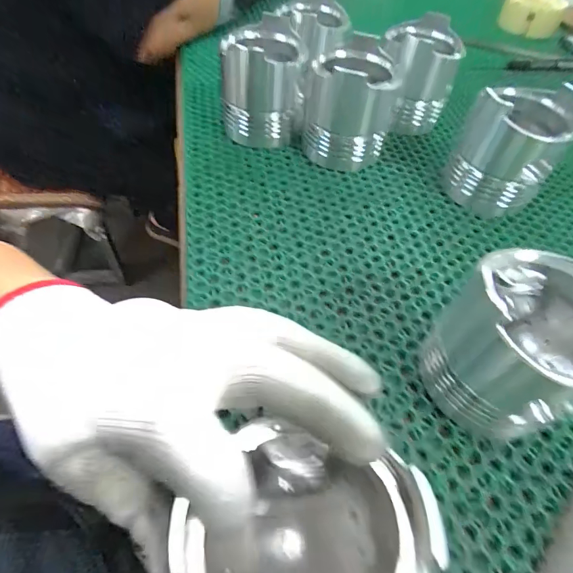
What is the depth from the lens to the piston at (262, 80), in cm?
40.7
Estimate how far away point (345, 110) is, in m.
0.35
